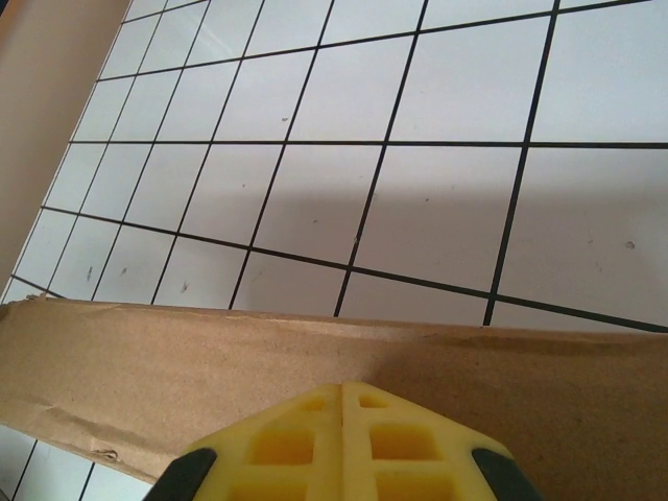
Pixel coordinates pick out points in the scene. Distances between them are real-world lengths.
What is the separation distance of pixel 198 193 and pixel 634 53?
358 millimetres

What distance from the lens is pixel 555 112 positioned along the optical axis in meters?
0.257

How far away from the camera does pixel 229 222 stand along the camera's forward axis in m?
0.373

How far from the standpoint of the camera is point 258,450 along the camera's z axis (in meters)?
0.069

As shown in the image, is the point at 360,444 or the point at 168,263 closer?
the point at 360,444

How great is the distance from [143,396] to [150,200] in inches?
13.99

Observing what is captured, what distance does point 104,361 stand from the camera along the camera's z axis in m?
0.149

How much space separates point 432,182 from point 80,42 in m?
0.631

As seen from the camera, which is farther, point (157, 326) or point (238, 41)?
point (238, 41)

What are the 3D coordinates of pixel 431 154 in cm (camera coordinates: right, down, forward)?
(6.9, -7.1, 29.2)

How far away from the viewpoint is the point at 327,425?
7.1 cm

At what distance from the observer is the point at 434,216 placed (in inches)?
10.90

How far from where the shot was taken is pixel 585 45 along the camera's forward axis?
0.855 feet

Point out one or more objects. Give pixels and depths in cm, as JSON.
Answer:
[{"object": "cardboard", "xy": [158, 360], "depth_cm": 13.5}]

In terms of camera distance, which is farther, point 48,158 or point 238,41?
point 48,158

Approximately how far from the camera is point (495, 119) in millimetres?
276

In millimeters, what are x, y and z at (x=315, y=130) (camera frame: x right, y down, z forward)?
(-15, -106, 354)
